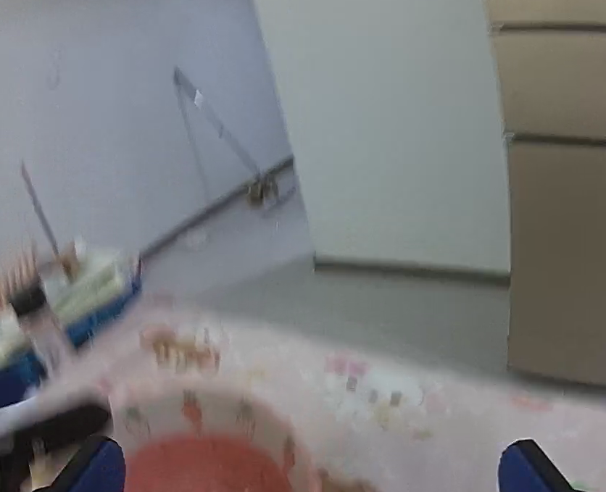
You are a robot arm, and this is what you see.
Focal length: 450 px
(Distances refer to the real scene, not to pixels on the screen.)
range the spot at pixel <441, 234> to the spot at pixel <467, 216> = 0.14 m.
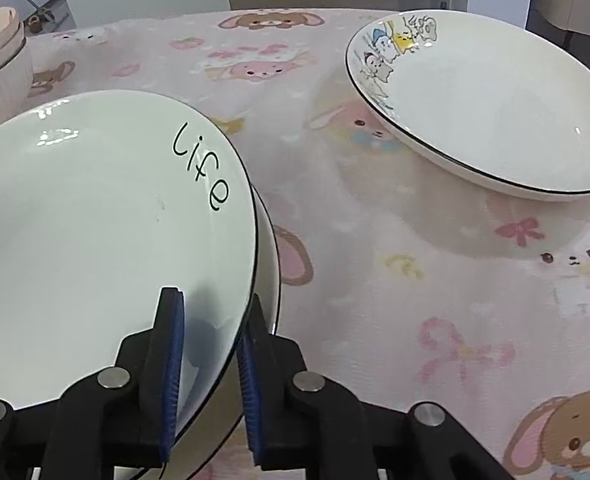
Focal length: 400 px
range the matching plate at <269, 266> to the held plate at <75, 234> = 0.10 m.
